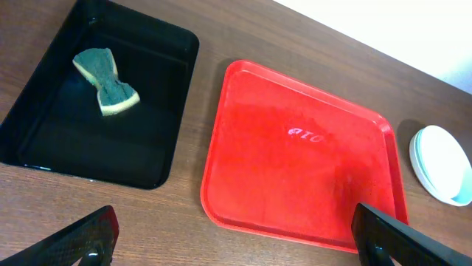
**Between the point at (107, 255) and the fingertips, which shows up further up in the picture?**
The fingertips.

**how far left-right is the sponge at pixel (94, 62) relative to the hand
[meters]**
Left by 0.197 m.

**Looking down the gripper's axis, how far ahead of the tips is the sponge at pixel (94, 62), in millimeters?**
267 mm.

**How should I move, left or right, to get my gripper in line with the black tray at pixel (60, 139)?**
Left.

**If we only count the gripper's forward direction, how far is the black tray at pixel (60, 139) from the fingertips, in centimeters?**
20.1 cm.

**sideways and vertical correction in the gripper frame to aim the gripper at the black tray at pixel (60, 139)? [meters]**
Left by 0.227 m, then down by 0.069 m.

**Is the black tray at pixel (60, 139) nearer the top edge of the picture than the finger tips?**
Yes.

